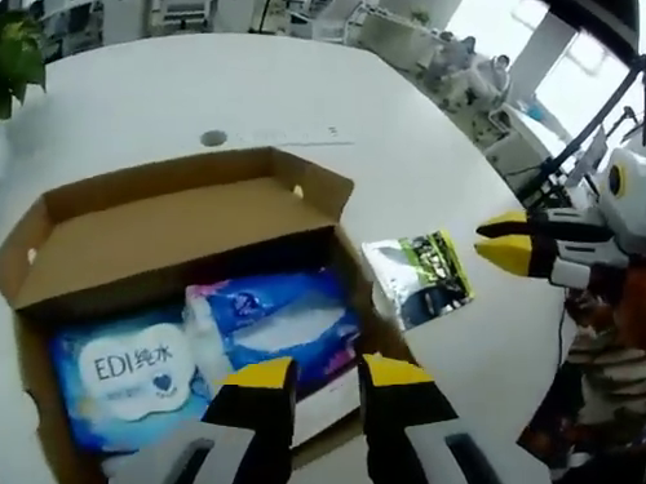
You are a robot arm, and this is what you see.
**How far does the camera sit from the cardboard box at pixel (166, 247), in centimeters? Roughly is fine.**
18cm

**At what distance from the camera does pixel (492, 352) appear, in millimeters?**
313mm

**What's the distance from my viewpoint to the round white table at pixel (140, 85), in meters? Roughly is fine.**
0.39m

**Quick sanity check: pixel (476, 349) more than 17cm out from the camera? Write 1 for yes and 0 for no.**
1

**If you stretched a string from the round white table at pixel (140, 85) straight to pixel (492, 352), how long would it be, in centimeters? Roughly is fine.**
78cm

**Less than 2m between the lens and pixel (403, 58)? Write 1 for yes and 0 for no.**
0

